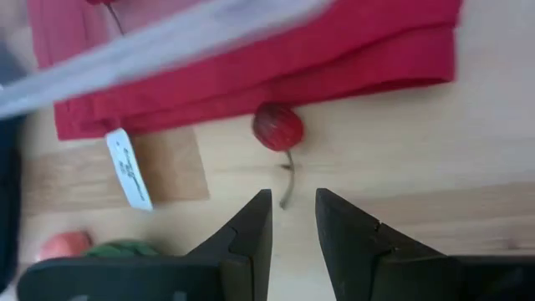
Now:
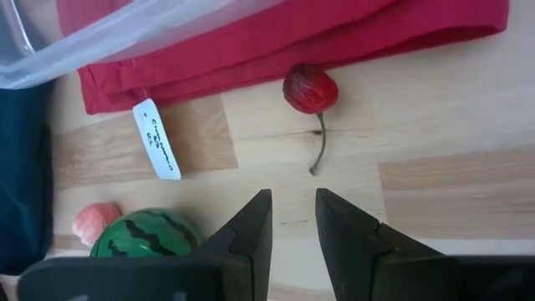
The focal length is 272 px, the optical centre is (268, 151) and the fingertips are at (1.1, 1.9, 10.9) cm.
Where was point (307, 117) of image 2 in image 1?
[275, 153]
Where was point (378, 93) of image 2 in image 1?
[341, 132]
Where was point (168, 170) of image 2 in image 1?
[139, 199]
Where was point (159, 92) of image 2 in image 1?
[132, 122]
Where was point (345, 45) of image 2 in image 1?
[310, 86]
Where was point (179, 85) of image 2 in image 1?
[152, 116]
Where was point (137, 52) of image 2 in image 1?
[114, 84]
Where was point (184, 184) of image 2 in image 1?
[155, 214]
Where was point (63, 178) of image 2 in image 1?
[32, 203]
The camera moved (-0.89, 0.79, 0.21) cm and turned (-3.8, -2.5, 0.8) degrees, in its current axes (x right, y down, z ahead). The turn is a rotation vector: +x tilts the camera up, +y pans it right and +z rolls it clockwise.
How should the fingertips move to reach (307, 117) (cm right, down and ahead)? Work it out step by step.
Match in image 1: (275, 153)
Lens distortion: small
Without the rotation = (275, 153) rotated by (3.8, 2.5, -0.8) degrees = (287, 135)
Disparity in x = 287 - 307 = -20 px
Pixels from centre = 287 - 268 = 19 px
Depth = (focal length * move right - pixels from centre * move ahead) / disparity = (272 * (-0.89) - 19 * 0.21) / (-20) = (-242.08 - 3.99) / (-20) = -246.07 / (-20) = 12.3 cm
Right of the camera = (x - centre x) * depth / focal length = (307 - 268) * 12.3 / 272 = 1.8 cm
Down from the camera = (y - centre y) * depth / focal length = (117 - 151) * 12.3 / 272 = -1.5 cm
From the fingertips = (right, down, depth) - fingertips = (1.8, -1.5, 12.3) - (1.1, 1.9, 10.9) = (0.7, -3.4, 1.4) cm
Between the fingers? no
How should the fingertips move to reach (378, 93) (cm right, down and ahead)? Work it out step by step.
Match in image 1: (341, 132)
Lens distortion: small
Without the rotation = (341, 132) rotated by (3.8, 2.5, -0.8) degrees = (354, 112)
Disparity in x = 354 - 378 = -24 px
Pixels from centre = 354 - 268 = 86 px
Depth = (focal length * move right - pixels from centre * move ahead) / disparity = (272 * (-0.89) - 86 * 0.21) / (-24) = (-242.08 - 18.06) / (-24) = -260.14 / (-24) = 10.8 cm
Right of the camera = (x - centre x) * depth / focal length = (378 - 268) * 10.8 / 272 = 4.4 cm
Down from the camera = (y - centre y) * depth / focal length = (93 - 151) * 10.8 / 272 = -2.3 cm
From the fingertips = (right, down, depth) - fingertips = (4.4, -2.3, 10.8) - (1.1, 1.9, 10.9) = (3.3, -4.2, -0.1) cm
Between the fingers? no
